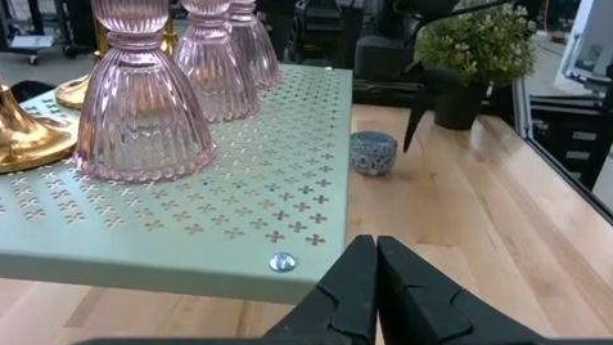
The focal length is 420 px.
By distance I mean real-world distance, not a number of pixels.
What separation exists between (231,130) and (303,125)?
47 millimetres

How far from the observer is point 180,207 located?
0.603ft

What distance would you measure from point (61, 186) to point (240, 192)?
81 mm

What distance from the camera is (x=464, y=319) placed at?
0.061 meters

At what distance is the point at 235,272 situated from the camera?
0.148m

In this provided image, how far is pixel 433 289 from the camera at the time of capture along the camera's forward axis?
0.238 ft

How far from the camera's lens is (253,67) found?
329mm

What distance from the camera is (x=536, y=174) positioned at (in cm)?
53.3

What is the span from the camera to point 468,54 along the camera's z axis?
56.8 centimetres

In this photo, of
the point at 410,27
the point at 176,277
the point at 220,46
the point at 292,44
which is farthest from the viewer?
the point at 292,44

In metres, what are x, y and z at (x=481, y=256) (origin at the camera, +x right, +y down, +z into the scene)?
(0.163, 0.079, 0.374)

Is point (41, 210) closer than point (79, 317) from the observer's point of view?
Yes

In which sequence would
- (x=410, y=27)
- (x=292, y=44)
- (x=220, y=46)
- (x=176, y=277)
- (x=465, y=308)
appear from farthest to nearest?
(x=292, y=44) → (x=410, y=27) → (x=220, y=46) → (x=176, y=277) → (x=465, y=308)

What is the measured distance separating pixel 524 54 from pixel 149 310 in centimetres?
56.6

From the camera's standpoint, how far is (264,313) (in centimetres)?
31.0

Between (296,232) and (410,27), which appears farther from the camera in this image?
(410,27)

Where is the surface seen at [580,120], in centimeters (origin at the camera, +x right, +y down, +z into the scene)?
(50.4, -9.6, 72.6)

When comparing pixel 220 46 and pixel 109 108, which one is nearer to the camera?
pixel 109 108

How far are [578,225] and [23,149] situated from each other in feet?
1.598

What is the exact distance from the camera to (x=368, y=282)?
7.6cm

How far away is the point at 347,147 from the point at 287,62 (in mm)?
543

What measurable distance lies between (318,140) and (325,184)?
5.5cm

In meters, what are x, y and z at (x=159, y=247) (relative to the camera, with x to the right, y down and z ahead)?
(-0.054, 0.028, 0.159)
